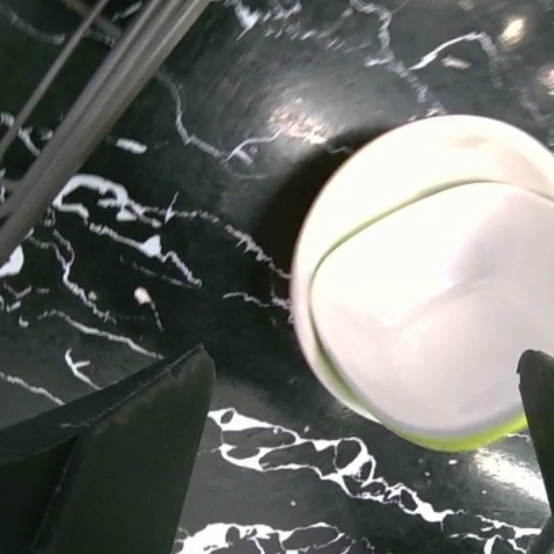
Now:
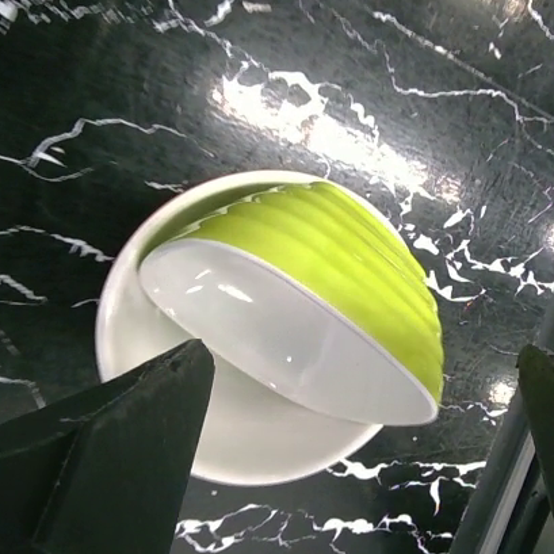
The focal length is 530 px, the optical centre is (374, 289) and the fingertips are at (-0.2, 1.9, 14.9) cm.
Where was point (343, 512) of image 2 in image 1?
[401, 550]
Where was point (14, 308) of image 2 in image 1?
[172, 286]
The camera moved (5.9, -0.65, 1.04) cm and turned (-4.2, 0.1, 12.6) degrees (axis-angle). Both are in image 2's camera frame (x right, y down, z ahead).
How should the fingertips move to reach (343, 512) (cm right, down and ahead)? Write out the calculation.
Match in image 1: (401, 550)
Lens distortion: small
With the camera's turn undone = (401, 550) rotated by (4.2, -0.1, -12.6) degrees = (450, 492)
Shift in x = 450 - 343 = 107 px
Pixels from centre = 450 - 374 = 76 px
Depth = (focal length × move right - pixels from centre × move ahead) / shift = (530 × 5.9 - 76 × 1.04) / 107 = (3127 - 79.04) / 107 = 3047.96 / 107 = 28.5 cm
Right of the camera = (x - centre x) × depth / focal length = (343 - 374) × 28.5 / 530 = -1.7 cm
Down from the camera = (y - centre y) × depth / focal length = (512 - 289) × 28.5 / 530 = 12.0 cm
Offset = (right, down, depth) - fingertips = (-1.7, 12.0, 28.5) - (-0.2, 1.9, 14.9) = (-1.5, 10.1, 13.6) cm
Between the fingers? no
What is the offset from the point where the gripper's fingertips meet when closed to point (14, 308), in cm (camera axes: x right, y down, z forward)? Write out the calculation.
Match in image 1: (172, 286)
Lens distortion: small
With the camera's turn undone = (172, 286) rotated by (4.2, -0.1, -12.6) degrees = (171, 292)
Shift in x = 171 - 14 = 157 px
Pixels from centre = 171 - 374 = -203 px
Depth = (focal length × move right - pixels from centre × move ahead) / shift = (530 × 5.9 - (-203) × 1.04) / 157 = (3127 - (-211.12)) / 157 = 3338.12 / 157 = 21.3 cm
Right of the camera ≈ -14.7 cm
Down from the camera ≈ 0.8 cm
Offset = (right, down, depth) - fingertips = (-14.7, 0.8, 21.3) - (-0.2, 1.9, 14.9) = (-14.5, -1.1, 6.4) cm
Between the fingers? no
